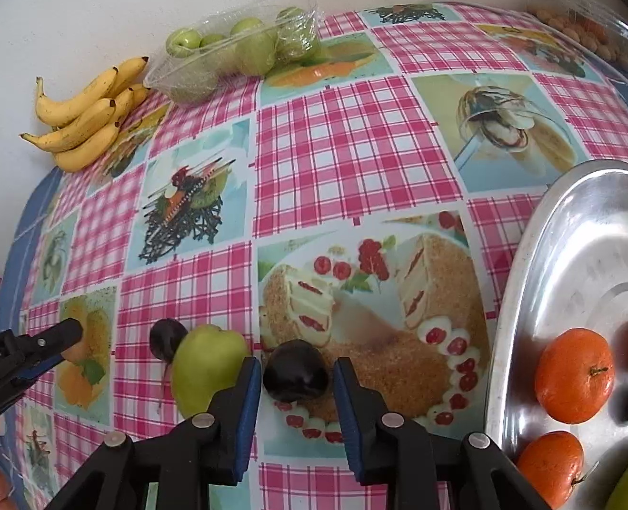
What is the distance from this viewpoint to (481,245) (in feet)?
0.42

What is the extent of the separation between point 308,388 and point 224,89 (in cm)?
28.0

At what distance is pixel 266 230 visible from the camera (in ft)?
0.55

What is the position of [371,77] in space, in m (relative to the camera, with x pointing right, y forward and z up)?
(0.047, 0.198, 0.142)

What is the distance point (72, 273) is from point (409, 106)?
0.34m

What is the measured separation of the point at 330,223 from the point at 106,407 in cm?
20.5

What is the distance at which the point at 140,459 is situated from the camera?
54 mm

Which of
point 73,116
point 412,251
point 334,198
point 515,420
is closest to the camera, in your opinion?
point 515,420

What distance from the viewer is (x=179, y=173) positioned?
0.22 metres

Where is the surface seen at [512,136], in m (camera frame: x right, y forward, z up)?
(0.128, 0.146, 0.081)

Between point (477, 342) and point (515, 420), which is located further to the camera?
point (477, 342)

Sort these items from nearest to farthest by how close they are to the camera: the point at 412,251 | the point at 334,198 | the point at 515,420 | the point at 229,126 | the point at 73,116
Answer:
the point at 515,420, the point at 412,251, the point at 334,198, the point at 229,126, the point at 73,116

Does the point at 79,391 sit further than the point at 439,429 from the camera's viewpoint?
Yes

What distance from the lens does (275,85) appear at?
0.23m

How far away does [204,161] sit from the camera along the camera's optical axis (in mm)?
214

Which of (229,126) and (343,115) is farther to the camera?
(229,126)

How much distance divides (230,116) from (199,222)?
106 mm

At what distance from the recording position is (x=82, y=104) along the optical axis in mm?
263

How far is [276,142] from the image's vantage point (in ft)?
0.64

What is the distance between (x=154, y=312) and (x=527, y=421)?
0.723 feet

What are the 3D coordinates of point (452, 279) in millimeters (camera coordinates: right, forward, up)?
(65, 127, -10)

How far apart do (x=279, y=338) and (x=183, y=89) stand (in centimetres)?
25.1

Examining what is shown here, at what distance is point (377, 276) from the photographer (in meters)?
0.14
